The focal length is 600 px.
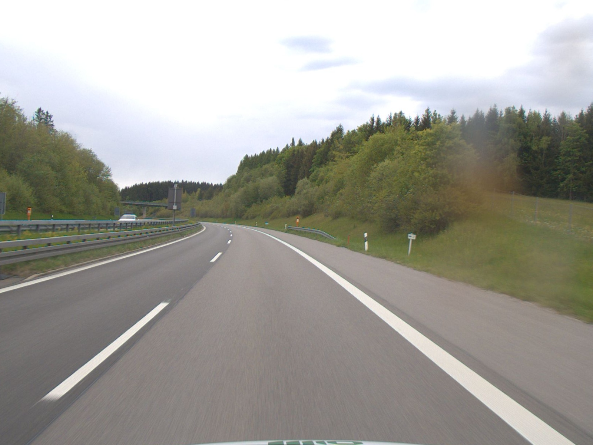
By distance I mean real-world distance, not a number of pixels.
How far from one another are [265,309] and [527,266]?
12.5 m

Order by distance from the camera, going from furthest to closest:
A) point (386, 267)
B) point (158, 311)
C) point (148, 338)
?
point (386, 267), point (158, 311), point (148, 338)

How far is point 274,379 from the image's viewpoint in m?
5.87

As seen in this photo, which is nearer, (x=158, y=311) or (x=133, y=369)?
(x=133, y=369)

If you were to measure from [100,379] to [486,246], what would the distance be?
2224cm

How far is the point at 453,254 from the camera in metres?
27.5

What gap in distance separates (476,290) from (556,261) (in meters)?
7.20

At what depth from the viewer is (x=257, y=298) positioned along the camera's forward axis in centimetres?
1202

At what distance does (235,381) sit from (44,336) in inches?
142

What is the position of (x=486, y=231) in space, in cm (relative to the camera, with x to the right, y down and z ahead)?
(920, 39, 2923)

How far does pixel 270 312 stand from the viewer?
33.5ft

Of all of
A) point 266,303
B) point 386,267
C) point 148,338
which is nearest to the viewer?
point 148,338

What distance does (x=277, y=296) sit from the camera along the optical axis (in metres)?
12.3

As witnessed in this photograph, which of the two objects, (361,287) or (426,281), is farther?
(426,281)

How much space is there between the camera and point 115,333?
26.4 feet

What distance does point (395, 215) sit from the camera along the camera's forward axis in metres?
46.0

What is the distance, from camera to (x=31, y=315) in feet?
31.8

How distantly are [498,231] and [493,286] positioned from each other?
16.4 meters

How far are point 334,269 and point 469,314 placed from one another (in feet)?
30.9

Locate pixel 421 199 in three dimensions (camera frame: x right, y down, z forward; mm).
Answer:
(7626, -1315, 36508)

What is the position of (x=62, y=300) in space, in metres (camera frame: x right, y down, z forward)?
(-4.55, 1.46, 11.55)

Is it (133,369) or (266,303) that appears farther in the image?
(266,303)

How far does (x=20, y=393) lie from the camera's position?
17.4 feet
